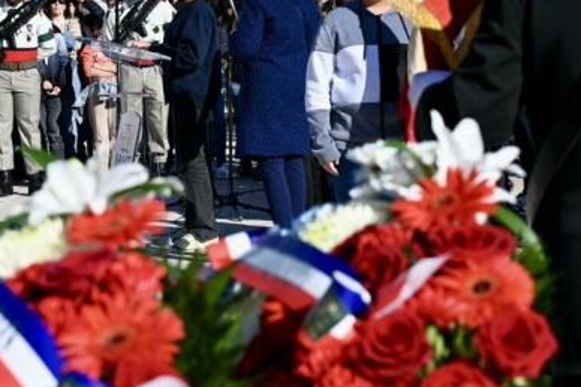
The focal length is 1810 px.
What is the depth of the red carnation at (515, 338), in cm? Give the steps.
Edge pixels: (474, 342), (556, 342)
Physical size ≈ 14.2 cm
Apparent size = 556 − 474 = 82 px
Depth = focal length × physical size / apparent size = 1810 × 14.2 / 82 = 313.4 cm
